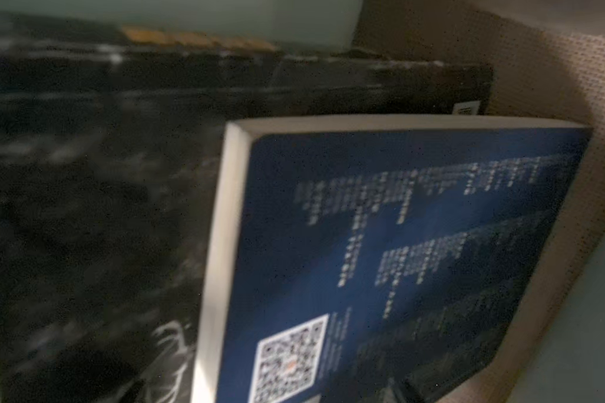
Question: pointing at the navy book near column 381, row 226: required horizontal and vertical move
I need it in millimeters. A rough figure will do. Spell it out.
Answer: right: thirty-five millimetres, then up: twenty-two millimetres

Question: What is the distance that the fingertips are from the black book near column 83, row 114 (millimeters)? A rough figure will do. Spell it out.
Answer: seventy-two millimetres

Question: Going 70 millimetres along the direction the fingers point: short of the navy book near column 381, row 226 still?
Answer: no

